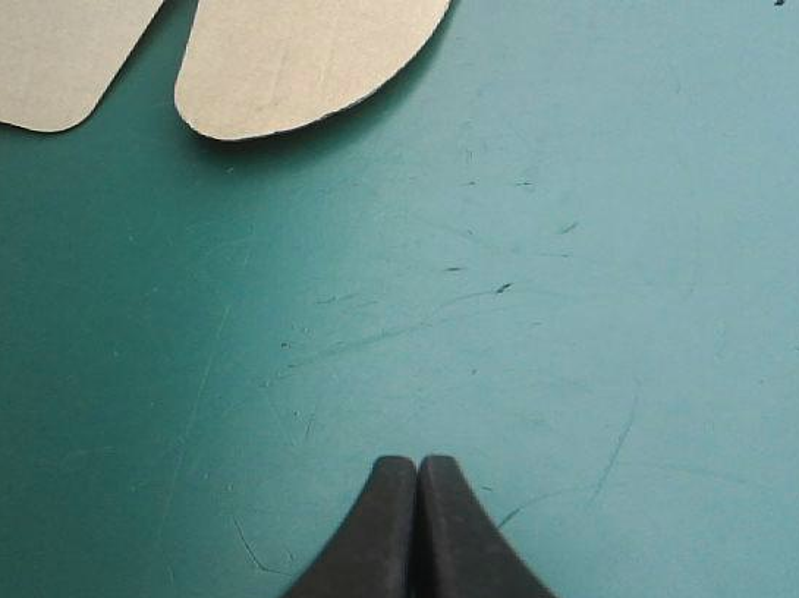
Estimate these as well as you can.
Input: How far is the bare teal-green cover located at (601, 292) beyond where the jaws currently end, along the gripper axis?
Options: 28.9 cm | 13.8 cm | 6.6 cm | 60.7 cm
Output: 13.8 cm
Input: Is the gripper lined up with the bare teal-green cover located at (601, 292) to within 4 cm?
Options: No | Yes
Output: No
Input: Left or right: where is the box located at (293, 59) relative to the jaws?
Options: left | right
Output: left
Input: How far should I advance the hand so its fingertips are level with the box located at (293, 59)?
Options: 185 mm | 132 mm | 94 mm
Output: 185 mm
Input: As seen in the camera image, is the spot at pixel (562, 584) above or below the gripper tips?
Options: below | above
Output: below
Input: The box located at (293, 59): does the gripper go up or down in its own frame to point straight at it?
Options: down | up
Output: up
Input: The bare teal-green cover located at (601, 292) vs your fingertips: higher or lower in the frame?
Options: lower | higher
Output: higher
